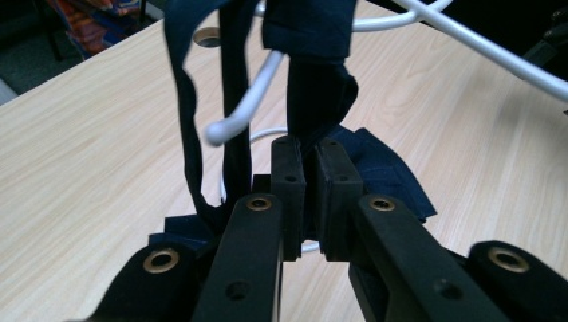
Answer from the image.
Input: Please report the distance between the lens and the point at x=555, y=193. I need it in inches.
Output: 12.0 inches.
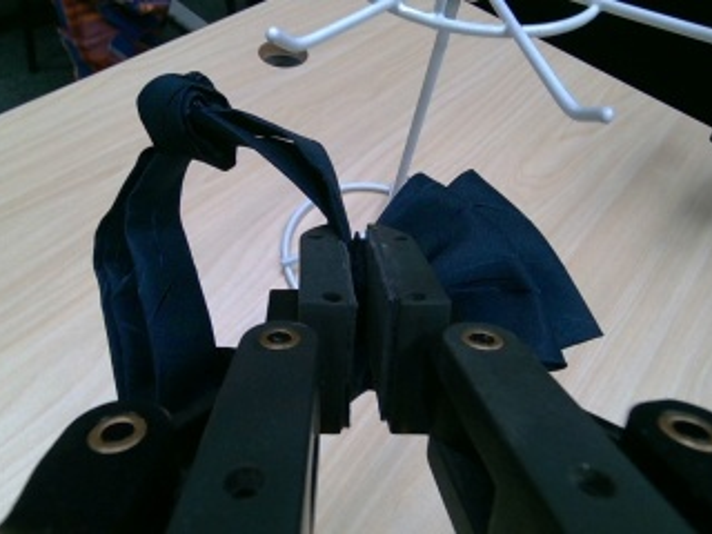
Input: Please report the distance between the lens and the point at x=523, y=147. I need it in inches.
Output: 17.7 inches.
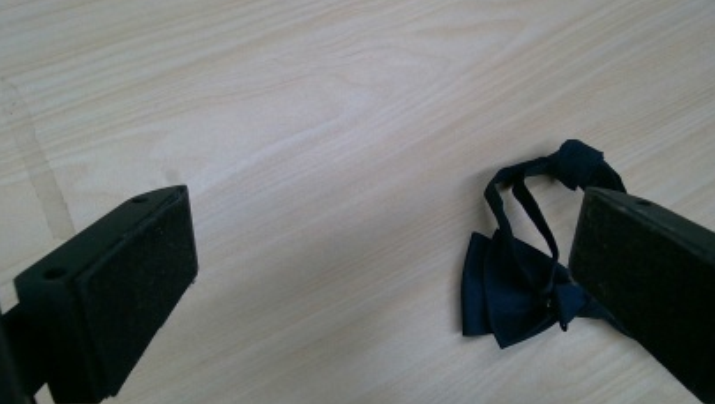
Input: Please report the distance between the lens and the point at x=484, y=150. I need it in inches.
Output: 7.9 inches.
